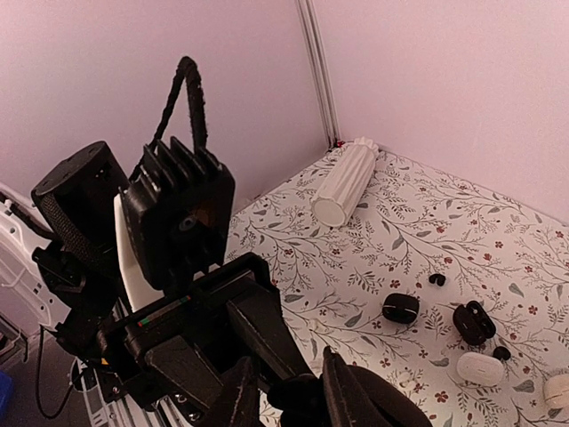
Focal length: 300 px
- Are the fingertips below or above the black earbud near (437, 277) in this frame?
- below
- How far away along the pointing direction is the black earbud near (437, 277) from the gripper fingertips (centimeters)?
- 28.3 cm
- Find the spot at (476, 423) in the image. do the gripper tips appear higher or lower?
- higher
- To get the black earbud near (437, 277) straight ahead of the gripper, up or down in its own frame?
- down
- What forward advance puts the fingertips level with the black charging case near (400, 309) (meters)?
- 0.236 m
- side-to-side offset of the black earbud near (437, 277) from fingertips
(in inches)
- right: 9.5 in
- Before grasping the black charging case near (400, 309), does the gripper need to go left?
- no
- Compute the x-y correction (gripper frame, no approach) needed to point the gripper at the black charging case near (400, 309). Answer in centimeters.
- right: 16.3 cm / down: 20.6 cm
